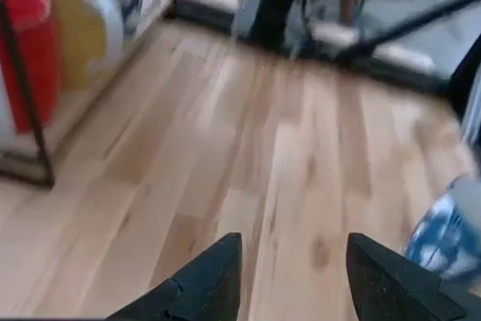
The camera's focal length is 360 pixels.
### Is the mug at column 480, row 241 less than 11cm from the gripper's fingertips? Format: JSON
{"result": false}

